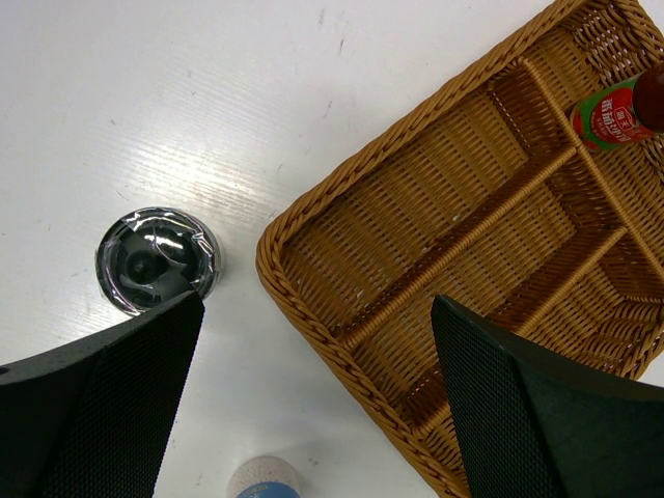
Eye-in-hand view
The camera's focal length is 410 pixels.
How much is the distance from the point at (90, 470) to the point at (526, 458) in cm? No need to be exact.
9
What is the distance between the camera and the point at (90, 470) in cm? No need to be exact.
8
Answer this for the image: the point at (586, 279) closer to the camera than the point at (45, 238)? Answer yes or no.
no
